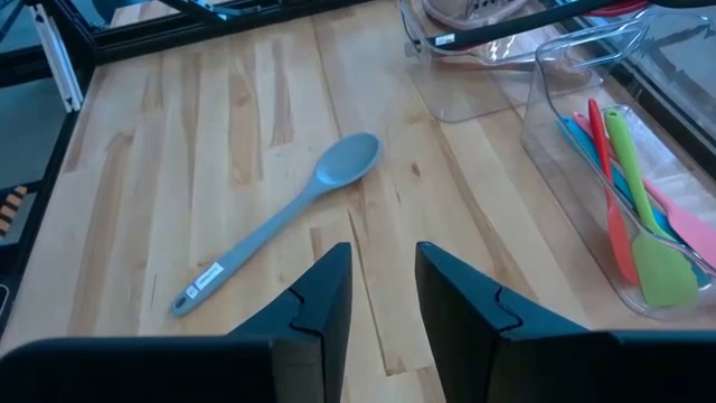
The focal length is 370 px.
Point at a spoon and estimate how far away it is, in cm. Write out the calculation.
Pixel: (349, 158)
Edges: (173, 315), (375, 136)
Span in pixels = sqrt((375 - 173)^2 + (315 - 136)^2) = 270 px
Physical span ≈ 27.9 cm
Depth = focal length * physical span / span in pixels = 370 * 27.9 / 270 = 38.2 cm
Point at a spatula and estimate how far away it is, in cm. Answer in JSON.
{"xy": [667, 279], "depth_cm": 30.1}
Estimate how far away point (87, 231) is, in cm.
41.6
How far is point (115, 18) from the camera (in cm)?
68.5
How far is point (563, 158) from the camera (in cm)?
39.3
